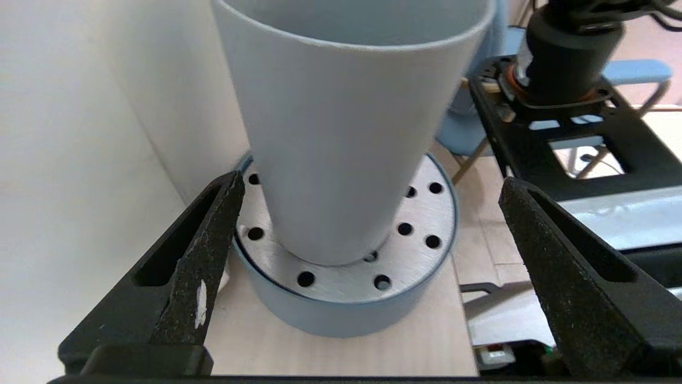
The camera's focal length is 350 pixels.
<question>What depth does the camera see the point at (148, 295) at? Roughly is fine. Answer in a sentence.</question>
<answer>The point at (148, 295) is at a depth of 7cm.</answer>
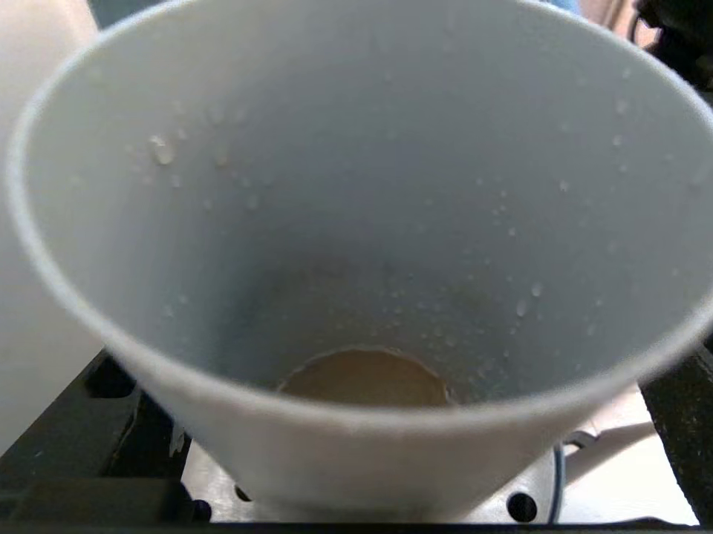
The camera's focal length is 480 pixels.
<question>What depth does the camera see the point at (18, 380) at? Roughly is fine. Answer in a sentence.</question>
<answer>The point at (18, 380) is at a depth of 10cm.</answer>
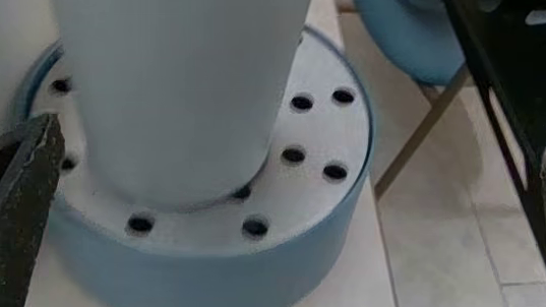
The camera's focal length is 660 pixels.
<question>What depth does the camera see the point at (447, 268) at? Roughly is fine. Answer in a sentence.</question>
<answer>The point at (447, 268) is at a depth of 115cm.</answer>
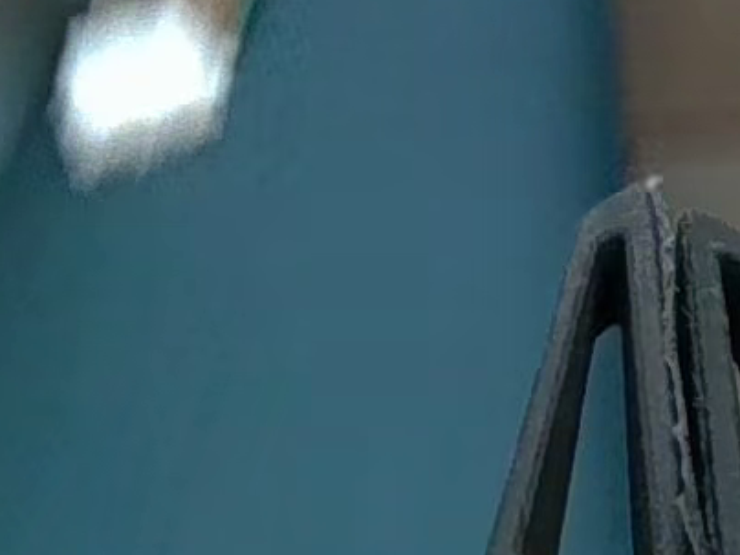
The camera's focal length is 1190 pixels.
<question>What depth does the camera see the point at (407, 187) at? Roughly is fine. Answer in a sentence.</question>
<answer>The point at (407, 187) is at a depth of 95cm.</answer>
